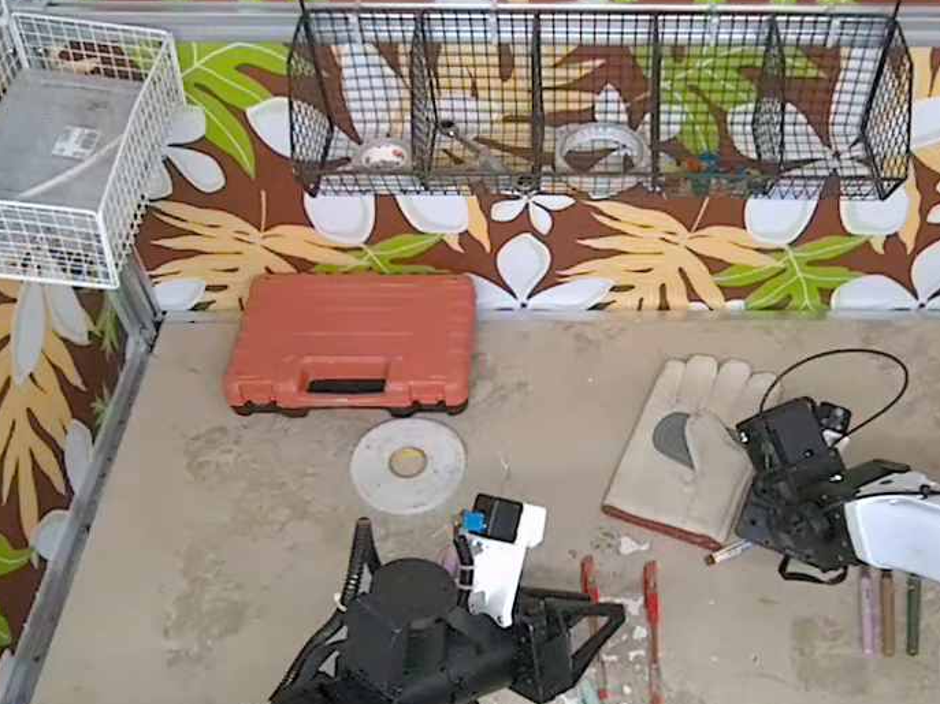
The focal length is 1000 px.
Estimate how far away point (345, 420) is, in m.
1.138
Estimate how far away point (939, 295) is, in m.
1.246
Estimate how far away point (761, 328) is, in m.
1.224
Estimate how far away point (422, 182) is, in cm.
91.8
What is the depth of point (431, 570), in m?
0.664
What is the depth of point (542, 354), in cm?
119.7
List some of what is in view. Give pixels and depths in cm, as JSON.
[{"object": "red gel pen", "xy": [651, 603], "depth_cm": 97.8}, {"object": "red plastic tool case", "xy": [298, 343], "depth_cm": 112.9}, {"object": "white tape roll in basket", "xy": [601, 152], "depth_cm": 110.0}]
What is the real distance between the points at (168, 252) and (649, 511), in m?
0.649
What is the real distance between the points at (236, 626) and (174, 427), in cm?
28.2
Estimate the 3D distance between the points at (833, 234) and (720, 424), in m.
0.273
